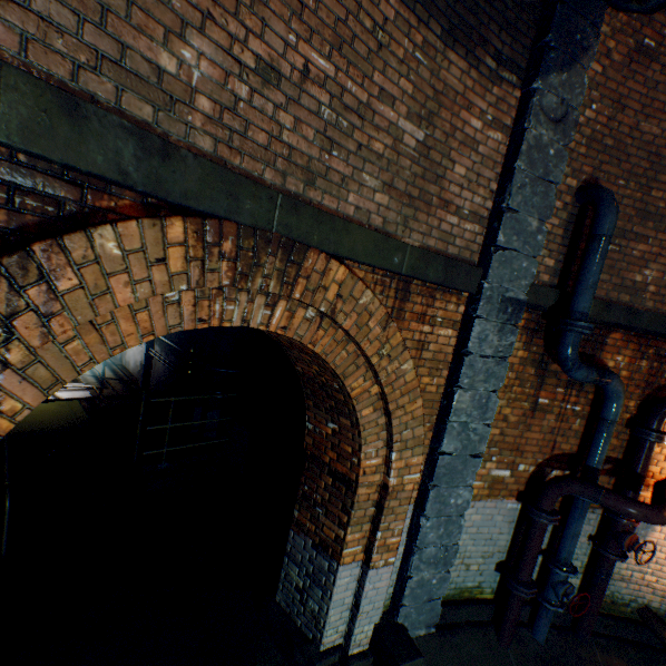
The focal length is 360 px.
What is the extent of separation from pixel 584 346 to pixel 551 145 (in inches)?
96.7

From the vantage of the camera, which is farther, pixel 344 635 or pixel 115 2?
pixel 344 635

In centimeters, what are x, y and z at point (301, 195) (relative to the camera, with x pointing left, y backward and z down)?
(23, -258, -99)

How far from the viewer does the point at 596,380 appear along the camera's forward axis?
420 cm

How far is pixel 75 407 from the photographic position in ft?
31.4

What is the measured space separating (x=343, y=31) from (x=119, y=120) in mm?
1805

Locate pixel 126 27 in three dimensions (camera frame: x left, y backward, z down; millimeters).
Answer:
(942, -1626, -1390)

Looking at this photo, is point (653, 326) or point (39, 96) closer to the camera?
point (39, 96)

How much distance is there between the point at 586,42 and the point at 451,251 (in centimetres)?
244

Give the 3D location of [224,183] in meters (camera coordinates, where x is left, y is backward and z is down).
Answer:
(0.63, -2.05, -0.86)

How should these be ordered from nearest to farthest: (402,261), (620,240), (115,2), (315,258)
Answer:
1. (115,2)
2. (315,258)
3. (402,261)
4. (620,240)

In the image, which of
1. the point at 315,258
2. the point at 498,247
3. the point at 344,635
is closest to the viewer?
the point at 315,258

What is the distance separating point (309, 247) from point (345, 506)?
9.37ft

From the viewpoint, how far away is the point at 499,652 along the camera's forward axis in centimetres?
454

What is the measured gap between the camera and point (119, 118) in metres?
1.59

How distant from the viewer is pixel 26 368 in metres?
1.61

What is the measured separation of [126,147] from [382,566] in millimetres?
4474

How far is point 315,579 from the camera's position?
411cm

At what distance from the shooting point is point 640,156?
4348mm

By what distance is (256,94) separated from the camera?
2.19 metres

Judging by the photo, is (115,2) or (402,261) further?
(402,261)

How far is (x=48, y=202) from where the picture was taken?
1.53 metres

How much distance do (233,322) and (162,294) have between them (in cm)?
54
